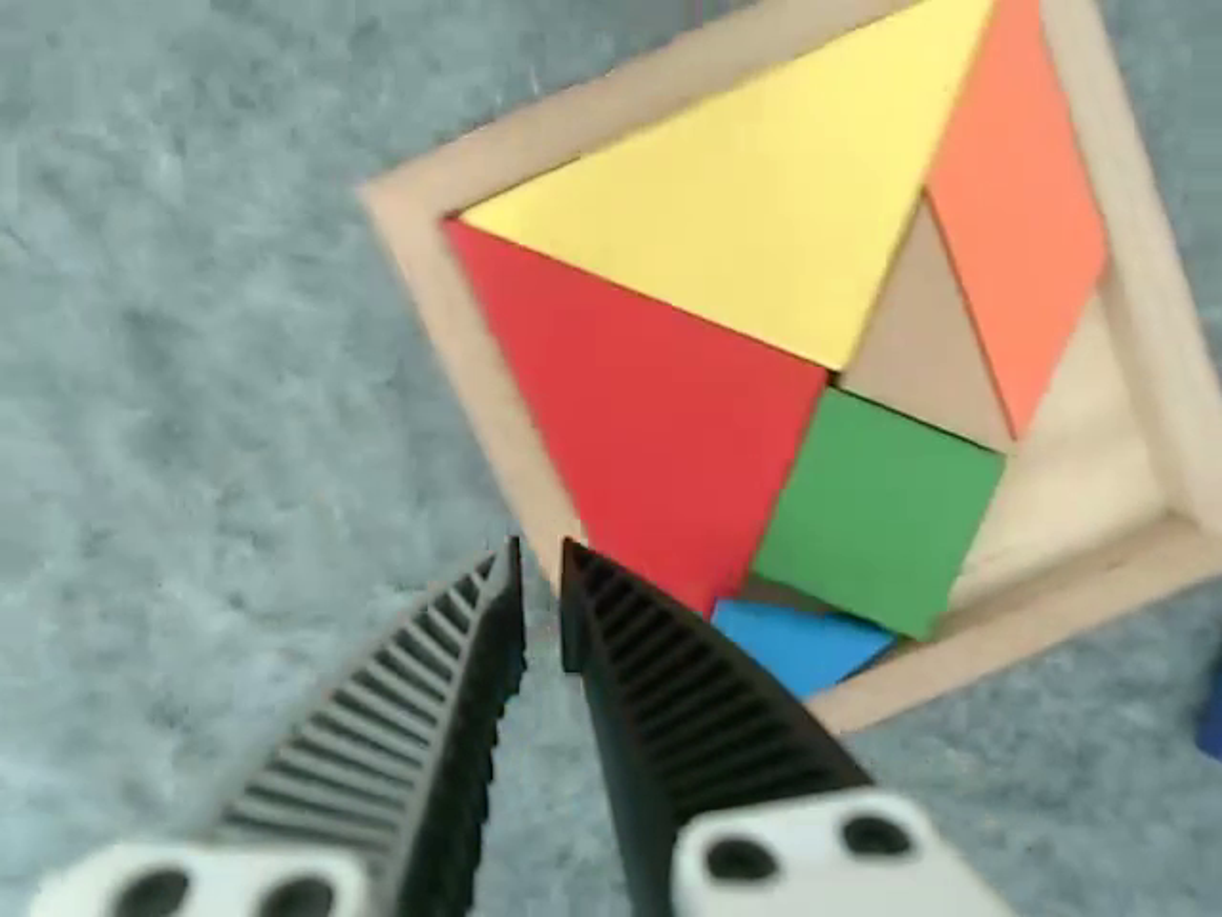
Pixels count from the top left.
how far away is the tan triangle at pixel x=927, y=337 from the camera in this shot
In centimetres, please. Roughly 14cm.
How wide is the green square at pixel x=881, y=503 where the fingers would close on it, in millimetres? About 34mm.
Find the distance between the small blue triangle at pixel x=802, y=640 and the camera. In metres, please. 0.15m from the camera.
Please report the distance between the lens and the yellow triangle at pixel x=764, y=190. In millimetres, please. Around 137mm.
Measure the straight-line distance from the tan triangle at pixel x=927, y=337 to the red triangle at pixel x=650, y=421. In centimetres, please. Best guess: 5cm.
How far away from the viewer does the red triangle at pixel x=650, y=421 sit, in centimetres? Somewhere near 14cm.
